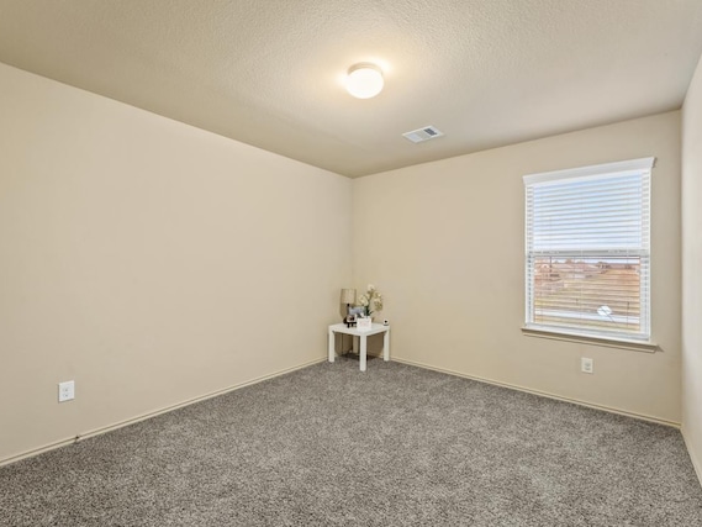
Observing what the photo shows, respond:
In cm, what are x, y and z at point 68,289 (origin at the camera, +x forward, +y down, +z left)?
(232, 17, 183)

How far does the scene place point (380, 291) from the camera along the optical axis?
4.51 meters

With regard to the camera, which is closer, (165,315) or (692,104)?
(692,104)

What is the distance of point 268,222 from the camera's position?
12.1 ft

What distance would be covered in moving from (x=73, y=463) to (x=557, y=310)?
371 cm

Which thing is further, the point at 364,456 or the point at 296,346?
the point at 296,346

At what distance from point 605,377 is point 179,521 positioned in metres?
3.12

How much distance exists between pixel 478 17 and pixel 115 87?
2.20 m

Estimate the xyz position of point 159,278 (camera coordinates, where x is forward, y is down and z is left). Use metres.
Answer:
(2.83, 0.11, 1.50)

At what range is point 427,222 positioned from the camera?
13.4 feet

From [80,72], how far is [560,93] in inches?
118

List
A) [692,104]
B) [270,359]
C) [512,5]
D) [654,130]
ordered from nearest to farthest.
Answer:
[512,5], [692,104], [654,130], [270,359]

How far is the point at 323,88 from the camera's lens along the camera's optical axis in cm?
236

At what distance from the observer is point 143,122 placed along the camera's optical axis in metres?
2.70

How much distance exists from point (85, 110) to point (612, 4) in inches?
118

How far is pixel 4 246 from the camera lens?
207 cm

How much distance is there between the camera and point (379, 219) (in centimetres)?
450

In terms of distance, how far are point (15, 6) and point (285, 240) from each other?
8.42 feet

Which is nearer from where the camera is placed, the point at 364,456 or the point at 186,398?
the point at 364,456

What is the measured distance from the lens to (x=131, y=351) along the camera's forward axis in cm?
265

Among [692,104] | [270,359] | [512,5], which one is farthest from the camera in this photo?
[270,359]

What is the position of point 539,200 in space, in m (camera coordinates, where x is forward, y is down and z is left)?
(3.36, -0.57, -1.70)

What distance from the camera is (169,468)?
6.73 feet
